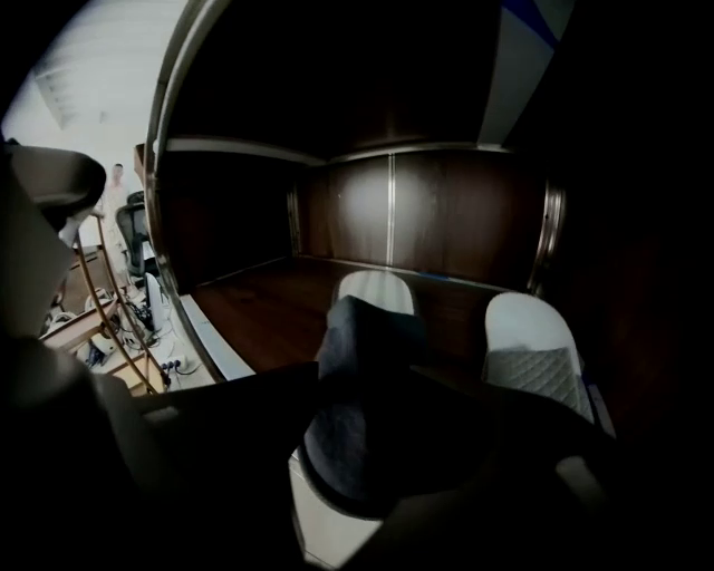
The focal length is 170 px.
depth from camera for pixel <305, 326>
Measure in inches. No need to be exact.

approximately 9in

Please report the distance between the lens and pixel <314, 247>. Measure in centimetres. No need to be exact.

approximately 56cm

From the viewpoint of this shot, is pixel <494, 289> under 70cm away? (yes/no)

yes

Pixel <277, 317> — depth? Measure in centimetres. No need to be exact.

approximately 24cm

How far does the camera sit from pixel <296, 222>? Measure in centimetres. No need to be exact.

approximately 56cm

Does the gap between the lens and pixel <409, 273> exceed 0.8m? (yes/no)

no

